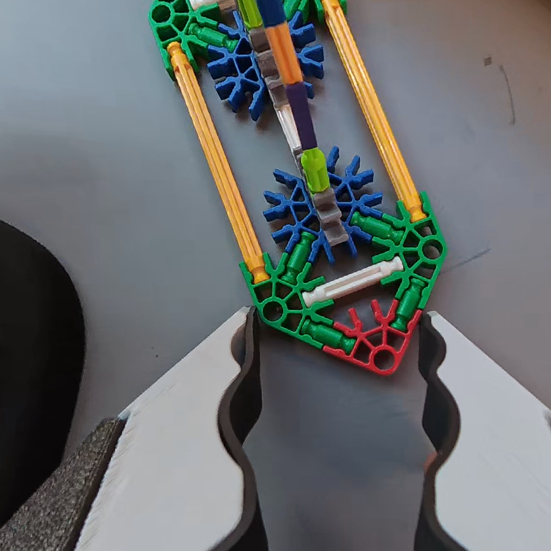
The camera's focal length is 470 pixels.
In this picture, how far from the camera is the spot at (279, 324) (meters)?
0.150 m
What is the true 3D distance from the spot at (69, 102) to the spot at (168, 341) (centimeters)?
9.1 cm
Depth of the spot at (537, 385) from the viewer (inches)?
5.5 in
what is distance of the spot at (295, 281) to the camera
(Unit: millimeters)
156 mm
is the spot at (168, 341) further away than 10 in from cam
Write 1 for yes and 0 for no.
0
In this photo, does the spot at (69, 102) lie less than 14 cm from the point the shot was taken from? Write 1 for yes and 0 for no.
0
